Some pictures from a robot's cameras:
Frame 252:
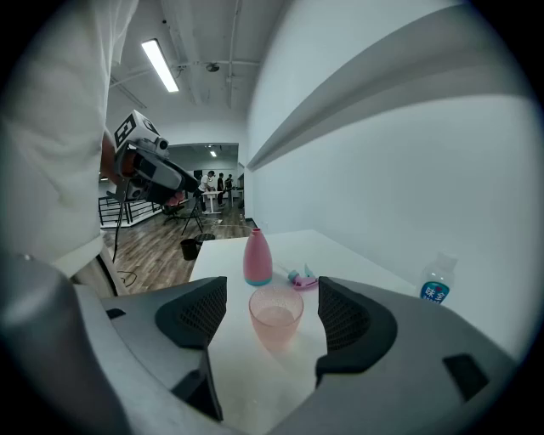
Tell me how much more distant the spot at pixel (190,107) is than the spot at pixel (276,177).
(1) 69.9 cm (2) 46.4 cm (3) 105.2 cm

(3) 105.2 cm

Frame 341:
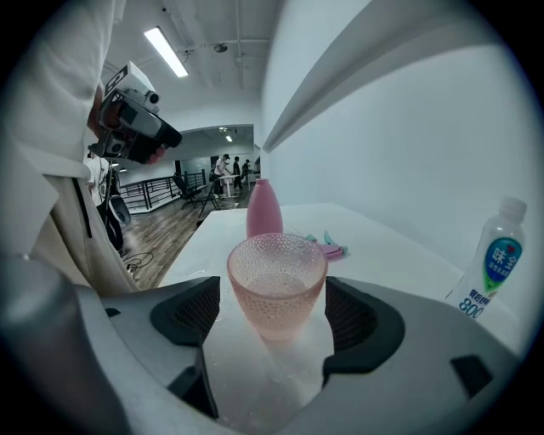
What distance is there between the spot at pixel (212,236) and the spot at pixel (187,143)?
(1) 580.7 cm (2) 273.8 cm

(1) 580.7 cm

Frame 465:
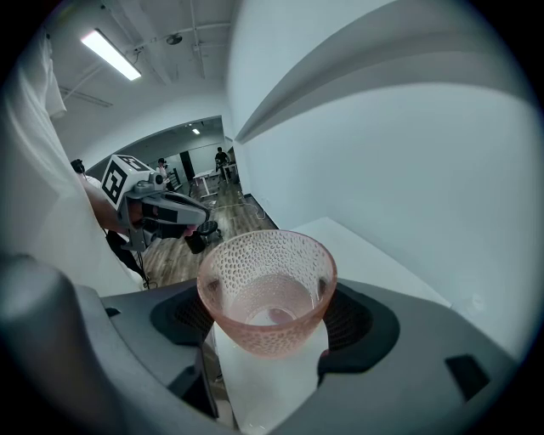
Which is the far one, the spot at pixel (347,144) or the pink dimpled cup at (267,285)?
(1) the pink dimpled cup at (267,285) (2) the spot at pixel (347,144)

(2) the spot at pixel (347,144)

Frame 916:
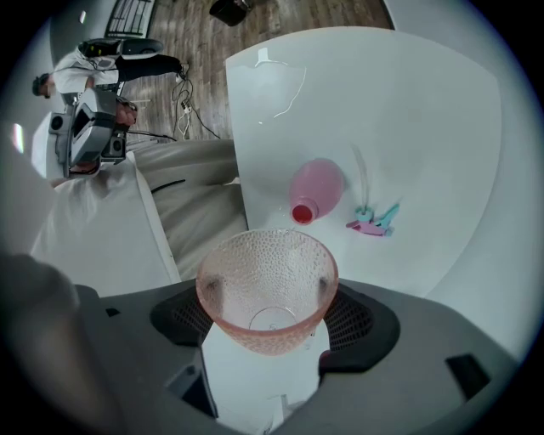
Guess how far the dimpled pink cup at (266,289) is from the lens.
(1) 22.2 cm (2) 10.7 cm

(2) 10.7 cm

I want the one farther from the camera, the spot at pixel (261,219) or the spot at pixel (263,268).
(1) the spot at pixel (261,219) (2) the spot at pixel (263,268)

(1) the spot at pixel (261,219)

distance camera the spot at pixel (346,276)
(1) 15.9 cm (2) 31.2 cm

(2) 31.2 cm

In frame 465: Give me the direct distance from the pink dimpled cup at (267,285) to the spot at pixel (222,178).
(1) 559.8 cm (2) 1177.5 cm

(1) 559.8 cm

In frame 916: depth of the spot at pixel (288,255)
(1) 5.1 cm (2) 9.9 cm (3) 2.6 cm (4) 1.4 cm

(2) 9.9 cm

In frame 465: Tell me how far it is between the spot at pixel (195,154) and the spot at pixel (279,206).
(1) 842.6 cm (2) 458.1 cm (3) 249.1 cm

(2) 458.1 cm

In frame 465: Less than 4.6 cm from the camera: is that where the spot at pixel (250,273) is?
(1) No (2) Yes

(1) No

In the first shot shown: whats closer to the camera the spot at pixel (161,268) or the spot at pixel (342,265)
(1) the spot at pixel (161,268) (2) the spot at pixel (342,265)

(2) the spot at pixel (342,265)

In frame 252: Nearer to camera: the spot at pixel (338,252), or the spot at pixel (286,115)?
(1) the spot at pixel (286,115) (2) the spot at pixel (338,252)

(2) the spot at pixel (338,252)

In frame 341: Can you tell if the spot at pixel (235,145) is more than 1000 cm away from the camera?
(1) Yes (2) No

(2) No

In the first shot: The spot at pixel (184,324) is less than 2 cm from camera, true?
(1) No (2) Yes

(1) No

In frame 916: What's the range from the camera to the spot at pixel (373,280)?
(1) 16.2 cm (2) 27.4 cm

(2) 27.4 cm

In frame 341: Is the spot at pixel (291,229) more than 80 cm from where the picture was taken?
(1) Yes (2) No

(2) No

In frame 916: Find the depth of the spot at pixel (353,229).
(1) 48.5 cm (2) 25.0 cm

(2) 25.0 cm

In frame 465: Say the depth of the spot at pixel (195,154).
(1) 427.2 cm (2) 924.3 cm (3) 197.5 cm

(1) 427.2 cm

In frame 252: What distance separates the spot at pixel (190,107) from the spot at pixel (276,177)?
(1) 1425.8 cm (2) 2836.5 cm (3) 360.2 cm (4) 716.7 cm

(3) 360.2 cm

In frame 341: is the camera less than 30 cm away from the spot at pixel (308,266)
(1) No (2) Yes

(2) Yes

